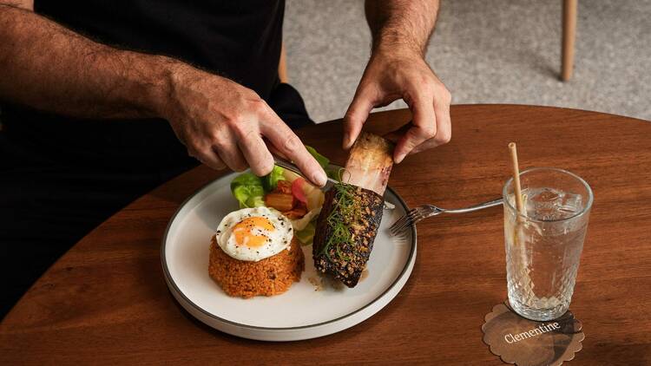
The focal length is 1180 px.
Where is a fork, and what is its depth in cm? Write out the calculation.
Location: (433, 212)
Endpoints: (389, 228), (501, 199)
Size in pixels = sqrt((501 - 389)^2 + (228 - 199)^2) = 116 px
True size ≈ 12.2 cm
Distance from the camera = focal length * true size / size in pixels = 1180 * 12.2 / 116 = 124.1 cm
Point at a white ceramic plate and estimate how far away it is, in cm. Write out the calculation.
Location: (290, 303)
Endpoints: (163, 264), (399, 290)
Size in pixels = sqrt((399 - 163)^2 + (290 - 264)^2) = 237 px
True size ≈ 23.9 cm
Distance from the camera = focal length * true size / size in pixels = 1180 * 23.9 / 237 = 119.0 cm
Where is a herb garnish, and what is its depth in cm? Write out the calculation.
Location: (341, 218)
Endpoints: (331, 260), (347, 184)
Size in pixels = sqrt((347 - 331)^2 + (260 - 184)^2) = 78 px
True size ≈ 7.9 cm
Distance from the camera = focal length * true size / size in pixels = 1180 * 7.9 / 78 = 119.5 cm
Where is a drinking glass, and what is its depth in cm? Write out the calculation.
Location: (544, 240)
Endpoints: (537, 320), (553, 169)
Size in pixels = sqrt((553 - 537)^2 + (320 - 169)^2) = 152 px
True size ≈ 14.5 cm
Distance from the camera = focal length * true size / size in pixels = 1180 * 14.5 / 152 = 112.6 cm
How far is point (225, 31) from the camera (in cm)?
152.1
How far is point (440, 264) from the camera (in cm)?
120.5
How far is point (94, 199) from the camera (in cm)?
151.9
